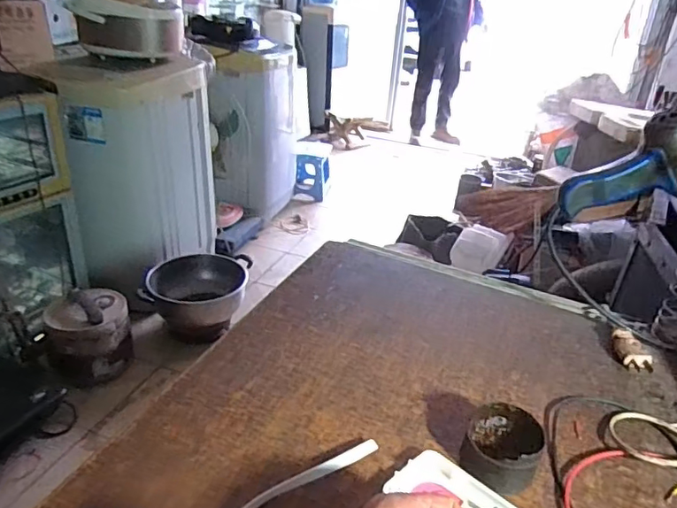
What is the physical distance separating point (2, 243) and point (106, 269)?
289 millimetres

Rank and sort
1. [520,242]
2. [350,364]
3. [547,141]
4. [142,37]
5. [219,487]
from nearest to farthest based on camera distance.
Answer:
[219,487], [350,364], [142,37], [520,242], [547,141]

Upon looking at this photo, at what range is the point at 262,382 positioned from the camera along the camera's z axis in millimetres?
483

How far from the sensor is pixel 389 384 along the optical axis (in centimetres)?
49.8

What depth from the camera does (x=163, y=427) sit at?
424 mm

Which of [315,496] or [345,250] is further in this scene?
[345,250]

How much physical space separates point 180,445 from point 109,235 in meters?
1.38

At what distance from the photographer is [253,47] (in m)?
2.39

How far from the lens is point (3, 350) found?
1.42 meters

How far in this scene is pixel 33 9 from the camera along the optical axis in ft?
5.41

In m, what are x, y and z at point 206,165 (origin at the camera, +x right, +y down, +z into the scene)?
(-0.478, -0.319, 1.925)

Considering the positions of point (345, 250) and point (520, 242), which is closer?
point (345, 250)

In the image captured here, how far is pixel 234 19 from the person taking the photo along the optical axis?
7.402ft

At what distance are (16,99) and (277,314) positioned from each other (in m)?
1.13

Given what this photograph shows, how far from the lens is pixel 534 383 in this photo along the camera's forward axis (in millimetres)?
518

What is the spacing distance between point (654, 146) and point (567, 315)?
0.716 feet

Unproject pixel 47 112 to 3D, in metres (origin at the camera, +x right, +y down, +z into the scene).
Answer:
(-0.766, -0.371, 1.396)

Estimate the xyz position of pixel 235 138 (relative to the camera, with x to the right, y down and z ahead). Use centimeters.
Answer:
(-42.8, -48.2, 221.4)

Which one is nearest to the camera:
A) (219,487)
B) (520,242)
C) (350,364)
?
(219,487)

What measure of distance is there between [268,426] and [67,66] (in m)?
1.51

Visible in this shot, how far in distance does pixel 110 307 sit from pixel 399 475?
126.8 cm

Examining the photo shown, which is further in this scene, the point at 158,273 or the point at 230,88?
the point at 230,88

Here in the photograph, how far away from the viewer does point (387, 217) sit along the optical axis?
2687 mm
